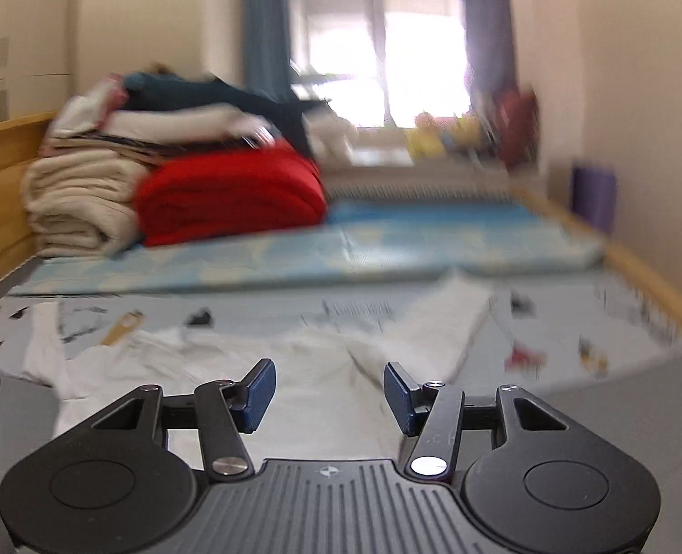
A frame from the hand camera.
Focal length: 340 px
**Question:** How far off is the spot at column 262, row 238 from whoever took this picture?
(1) 0.92 m
(2) 0.45 m
**Answer:** 1

**Question:** How far from the spot at column 198, row 221 is the spot at column 186, row 253?
(1) 0.05 m
(2) 0.11 m
**Answer:** 2

**Question:** Guess how far the spot at column 88, row 397 is from the lens.
(1) 1.28 m
(2) 2.32 m
(3) 0.71 m
(4) 0.39 m
**Answer:** 4

**Question:** For the spot at column 383, row 161 and the spot at column 186, row 253, how much farther from the camera is the first?
(1) 0.31 m
(2) 0.47 m
**Answer:** 2

**Question:** Depth reading at the spot at column 404, row 198?
(1) 1.31 m
(2) 0.64 m
**Answer:** 1

**Question:** camera to the spot at column 438, row 317 distance pls
(1) 0.31 m
(2) 1.08 m
(3) 0.58 m
**Answer:** 3

